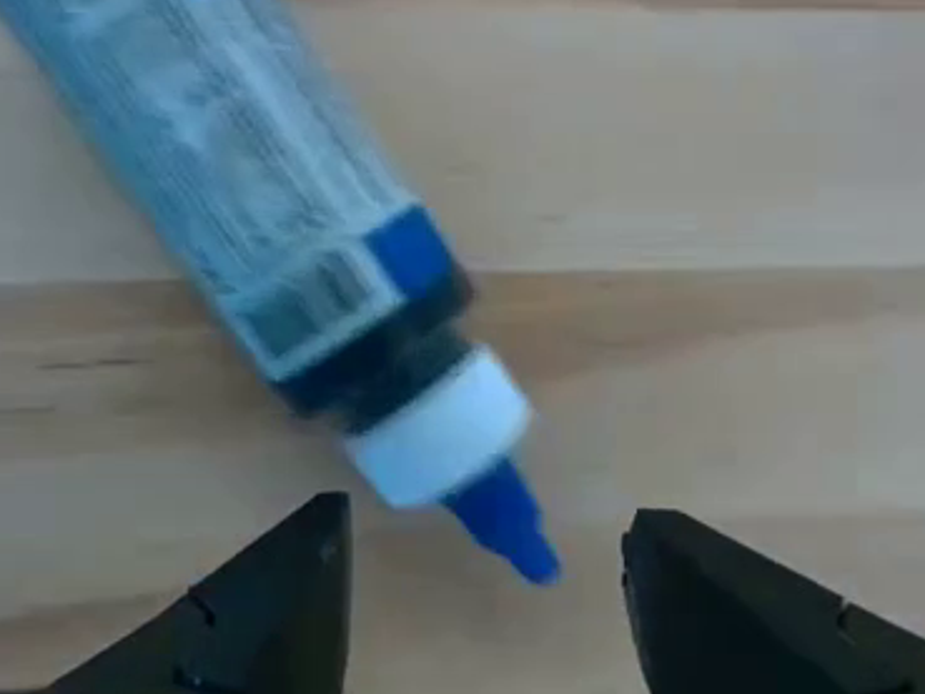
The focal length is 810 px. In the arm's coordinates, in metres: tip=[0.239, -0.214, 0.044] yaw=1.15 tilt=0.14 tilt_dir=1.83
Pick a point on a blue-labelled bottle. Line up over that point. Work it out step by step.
Blue-labelled bottle: at (244, 184)
Where the gripper would land: (478, 490)
Offset right in the image ≈ -0.033 m
Offset up in the image ≈ 0.046 m
Image right, in the arm's axes = (cos(yaw), sin(yaw)) = (cos(1.15), sin(1.15)) = (0.408, 0.913)
Image up, in the arm's axes = (-sin(yaw), cos(yaw)) = (-0.913, 0.408)
Move = offset right * image right + offset up * image up = -0.033 * (0.408, 0.913) + 0.046 * (-0.913, 0.408) = (-0.055, -0.011) m
Target = tip + move = (0.239, -0.214) + (-0.055, -0.011) = (0.184, -0.225) m
Length of the move = sqrt((-0.055)^2 + (-0.011)^2) = 0.056 m
Lined up to begin with (within 0.02 m)? 0.056 >= 0.02, so no
